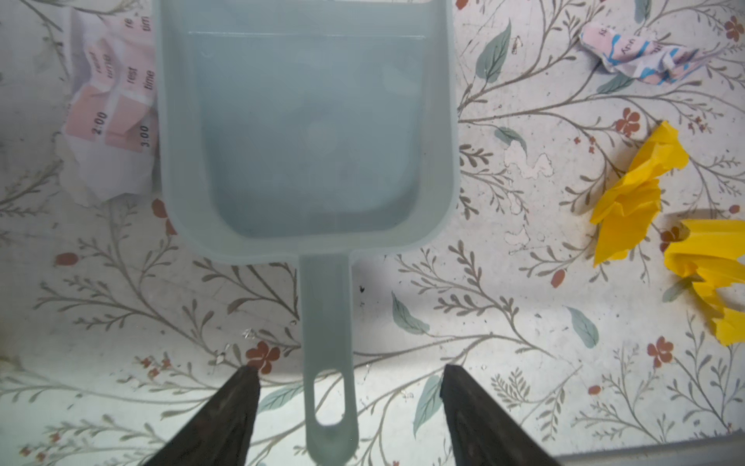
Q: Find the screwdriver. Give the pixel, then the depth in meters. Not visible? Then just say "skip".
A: skip
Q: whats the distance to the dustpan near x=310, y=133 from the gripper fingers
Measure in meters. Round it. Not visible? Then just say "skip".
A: 0.10 metres
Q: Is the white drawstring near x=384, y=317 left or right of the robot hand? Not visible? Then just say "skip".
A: skip
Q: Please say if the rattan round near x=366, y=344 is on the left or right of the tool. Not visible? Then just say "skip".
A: skip
